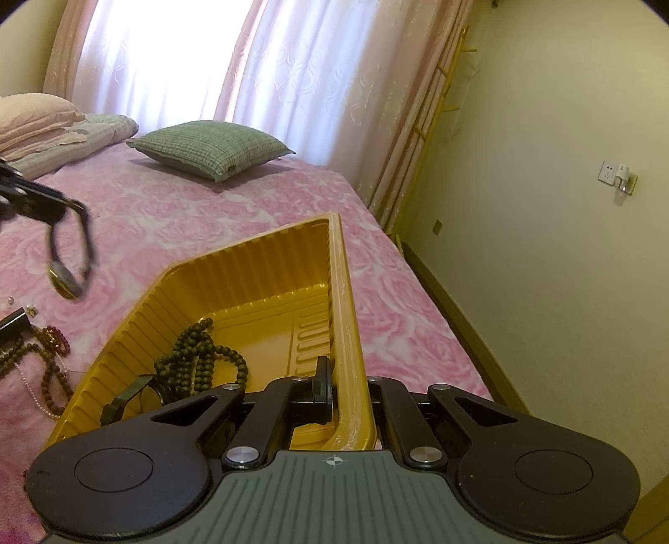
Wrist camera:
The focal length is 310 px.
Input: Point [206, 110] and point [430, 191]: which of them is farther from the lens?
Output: Point [430, 191]
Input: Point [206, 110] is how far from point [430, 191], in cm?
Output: 154.2 cm
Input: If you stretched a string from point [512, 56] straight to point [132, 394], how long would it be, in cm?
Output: 208.7 cm
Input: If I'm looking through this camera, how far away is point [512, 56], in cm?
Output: 118.5 cm
